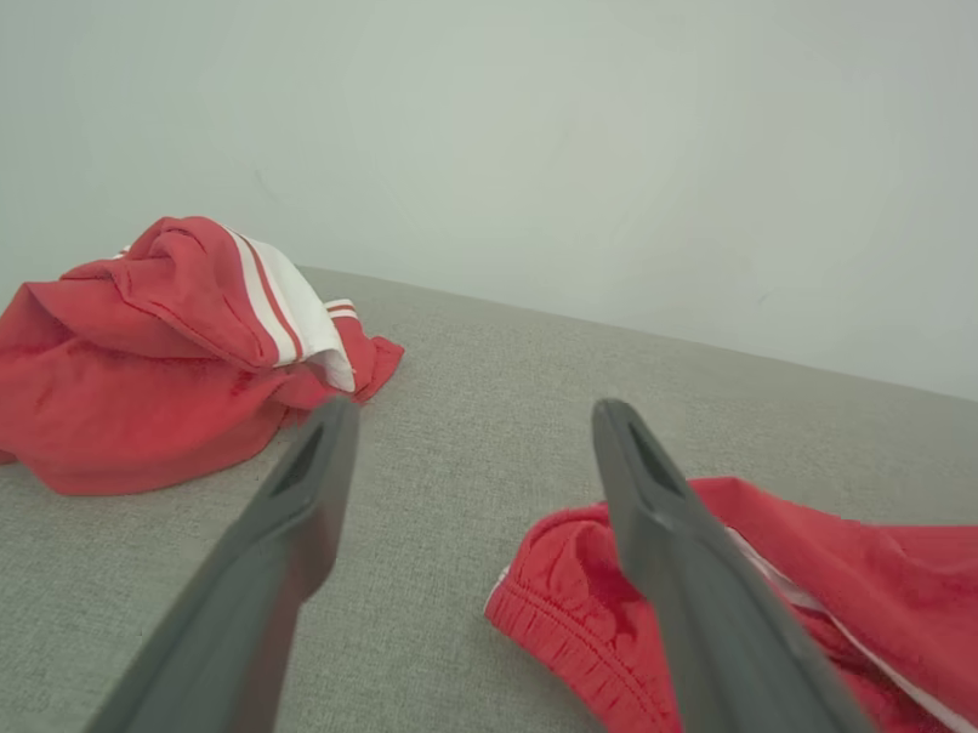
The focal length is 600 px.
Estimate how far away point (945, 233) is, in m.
0.593
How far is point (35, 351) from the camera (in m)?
0.233
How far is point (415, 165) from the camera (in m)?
0.638
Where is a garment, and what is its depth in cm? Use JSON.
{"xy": [153, 359], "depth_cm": 24.4}
